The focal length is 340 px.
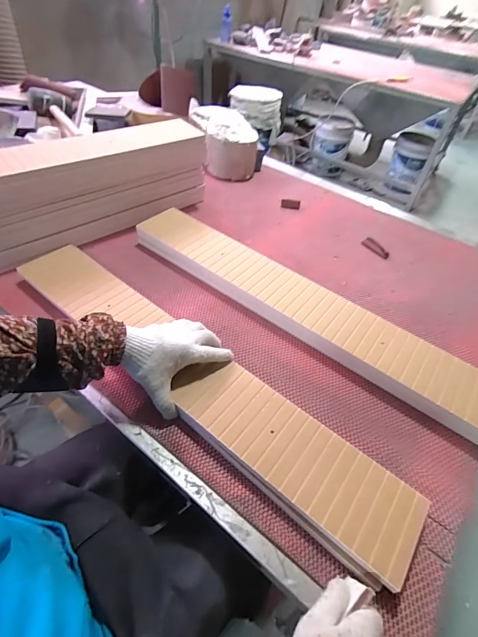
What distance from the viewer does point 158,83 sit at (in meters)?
1.14

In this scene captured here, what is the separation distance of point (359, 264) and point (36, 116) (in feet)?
3.20

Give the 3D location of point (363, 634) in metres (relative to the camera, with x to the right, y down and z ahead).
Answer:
(0.112, 0.281, 0.313)

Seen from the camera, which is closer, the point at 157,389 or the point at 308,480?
the point at 308,480

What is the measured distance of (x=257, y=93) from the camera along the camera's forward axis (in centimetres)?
204.6

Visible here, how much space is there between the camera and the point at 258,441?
47.0 cm

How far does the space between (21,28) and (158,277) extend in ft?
5.28

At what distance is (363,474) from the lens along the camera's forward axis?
1.479 ft

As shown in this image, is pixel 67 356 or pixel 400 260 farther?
pixel 400 260

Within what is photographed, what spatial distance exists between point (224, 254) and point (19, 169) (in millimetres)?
390

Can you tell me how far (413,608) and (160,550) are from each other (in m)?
0.31

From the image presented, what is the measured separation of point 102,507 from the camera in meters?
0.48

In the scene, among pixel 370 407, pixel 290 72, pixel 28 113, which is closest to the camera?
pixel 370 407

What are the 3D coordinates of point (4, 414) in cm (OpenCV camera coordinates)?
(-77.5, 31.7, 116.6)

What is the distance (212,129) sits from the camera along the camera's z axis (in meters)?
0.98

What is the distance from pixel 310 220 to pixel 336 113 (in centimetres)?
195.3

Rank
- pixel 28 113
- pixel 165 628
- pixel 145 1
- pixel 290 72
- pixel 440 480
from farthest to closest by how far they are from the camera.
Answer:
1. pixel 290 72
2. pixel 145 1
3. pixel 28 113
4. pixel 440 480
5. pixel 165 628

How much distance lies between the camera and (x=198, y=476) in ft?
1.52

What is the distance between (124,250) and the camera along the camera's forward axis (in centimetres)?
75.9

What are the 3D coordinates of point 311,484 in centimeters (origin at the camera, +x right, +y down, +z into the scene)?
(9.1, 20.8, 43.6)

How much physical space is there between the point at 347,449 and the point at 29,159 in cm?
71.9

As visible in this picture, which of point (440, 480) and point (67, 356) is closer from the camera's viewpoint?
point (67, 356)

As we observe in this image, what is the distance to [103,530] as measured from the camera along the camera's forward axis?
1.498ft
